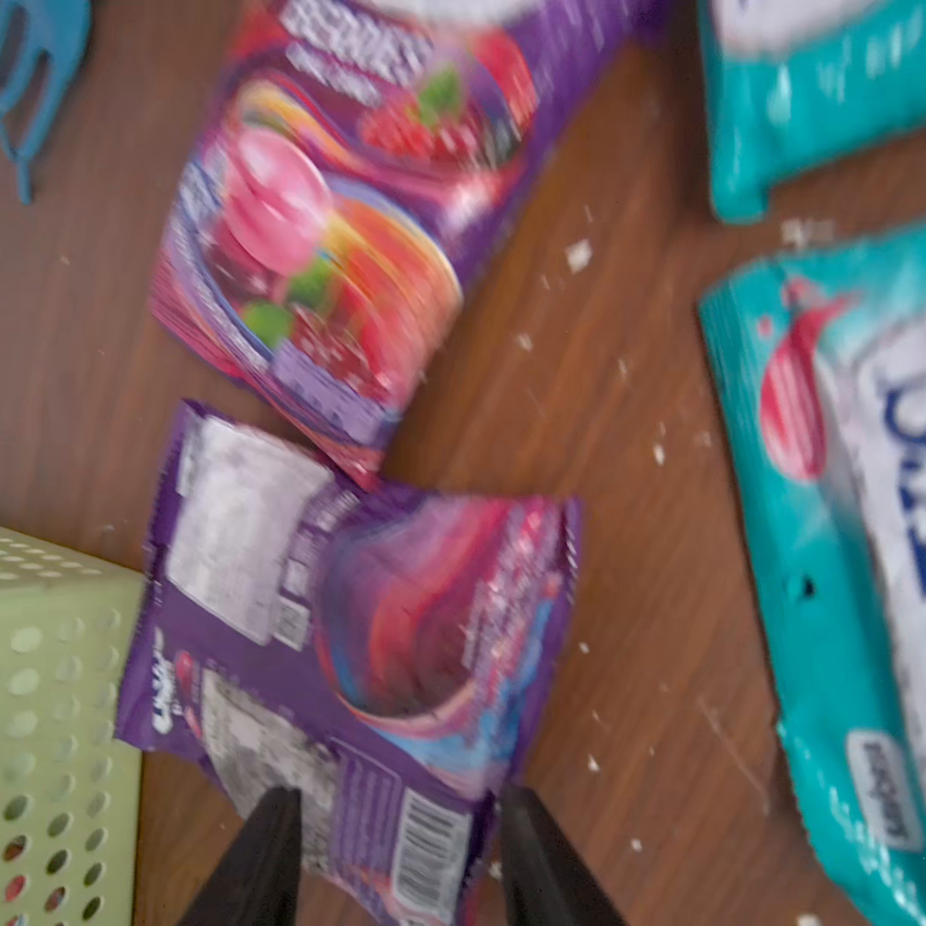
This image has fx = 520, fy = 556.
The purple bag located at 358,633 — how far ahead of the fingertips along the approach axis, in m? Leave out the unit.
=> 0.046
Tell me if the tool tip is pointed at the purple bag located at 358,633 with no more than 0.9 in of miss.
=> yes
